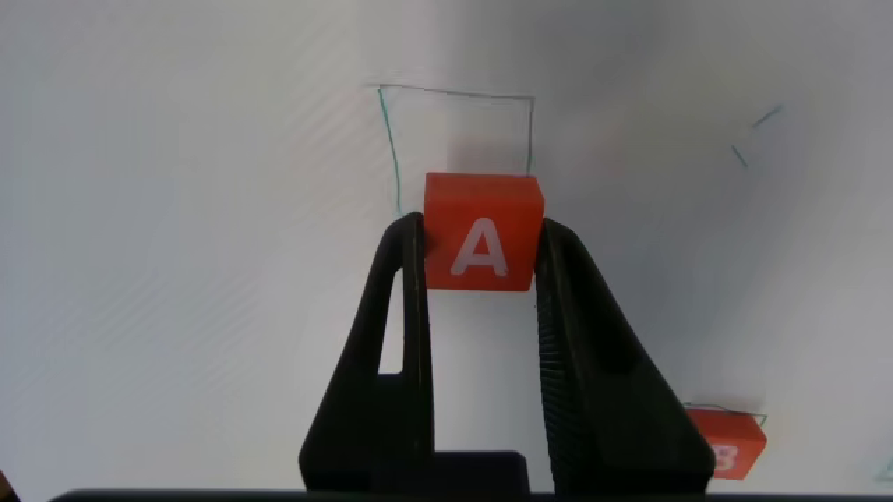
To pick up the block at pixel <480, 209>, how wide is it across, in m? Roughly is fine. 0.03
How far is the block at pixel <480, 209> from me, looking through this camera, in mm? 118
